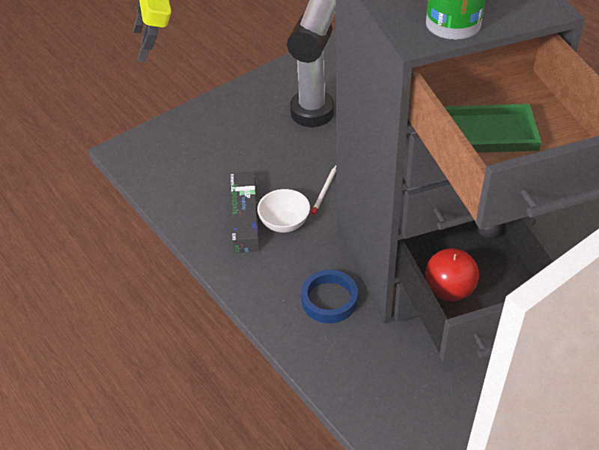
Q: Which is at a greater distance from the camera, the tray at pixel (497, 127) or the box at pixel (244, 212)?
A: The box lies farther out.
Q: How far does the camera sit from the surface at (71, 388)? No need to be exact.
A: Around 216 centimeters.
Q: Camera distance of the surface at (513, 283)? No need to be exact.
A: Roughly 125 centimeters from the viewpoint.
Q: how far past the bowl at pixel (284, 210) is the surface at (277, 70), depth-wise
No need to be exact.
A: Depth difference is 30 centimeters.
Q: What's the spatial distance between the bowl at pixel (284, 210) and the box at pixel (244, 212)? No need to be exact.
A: Best guess: 9 centimeters.
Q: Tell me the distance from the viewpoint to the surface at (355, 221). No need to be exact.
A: I'd estimate 136 centimeters.
